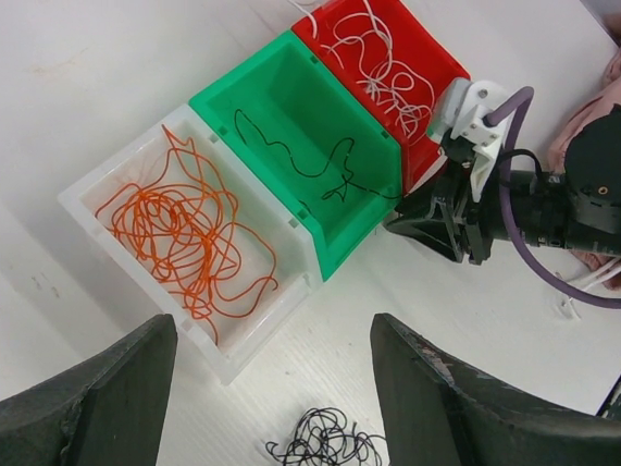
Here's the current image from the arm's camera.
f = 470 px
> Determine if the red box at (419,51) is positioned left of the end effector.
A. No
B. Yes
A
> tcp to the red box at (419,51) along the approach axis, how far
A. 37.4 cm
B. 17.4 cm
A
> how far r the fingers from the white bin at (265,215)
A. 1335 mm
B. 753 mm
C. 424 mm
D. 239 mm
D
